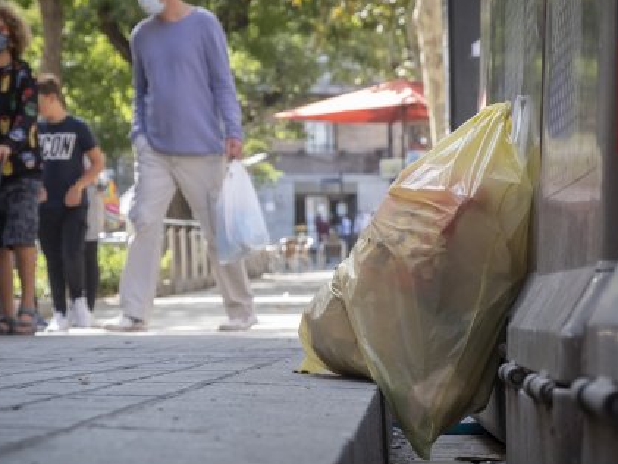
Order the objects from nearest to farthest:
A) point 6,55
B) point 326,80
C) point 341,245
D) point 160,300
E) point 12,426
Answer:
point 12,426 → point 6,55 → point 160,300 → point 341,245 → point 326,80

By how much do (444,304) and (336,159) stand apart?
219 ft

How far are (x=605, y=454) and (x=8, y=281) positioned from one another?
743 centimetres

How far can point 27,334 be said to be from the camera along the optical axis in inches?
374

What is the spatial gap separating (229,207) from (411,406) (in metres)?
5.39

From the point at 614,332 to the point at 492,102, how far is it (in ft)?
11.0

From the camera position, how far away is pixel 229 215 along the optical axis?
965 cm

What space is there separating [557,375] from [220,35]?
738 cm

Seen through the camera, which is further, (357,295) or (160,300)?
(160,300)

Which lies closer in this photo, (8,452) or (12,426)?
(8,452)

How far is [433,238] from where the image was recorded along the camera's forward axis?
14.5ft

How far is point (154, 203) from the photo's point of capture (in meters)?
9.97

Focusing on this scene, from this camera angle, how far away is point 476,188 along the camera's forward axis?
442 centimetres

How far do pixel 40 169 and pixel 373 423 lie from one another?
600 cm

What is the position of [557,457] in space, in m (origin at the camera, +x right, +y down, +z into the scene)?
(0.50, 0.45, 3.05)

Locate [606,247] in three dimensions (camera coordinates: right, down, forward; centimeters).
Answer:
(60, 3, 305)

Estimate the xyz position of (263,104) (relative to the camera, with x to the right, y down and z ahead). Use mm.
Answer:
(-1186, -3310, 39819)

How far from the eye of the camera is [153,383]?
4642mm

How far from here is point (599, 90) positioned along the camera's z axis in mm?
3168

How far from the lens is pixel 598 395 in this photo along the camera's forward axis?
102 inches

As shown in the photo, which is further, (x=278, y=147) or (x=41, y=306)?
(x=278, y=147)

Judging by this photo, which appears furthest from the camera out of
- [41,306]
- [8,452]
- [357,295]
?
[41,306]

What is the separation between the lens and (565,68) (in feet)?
12.3
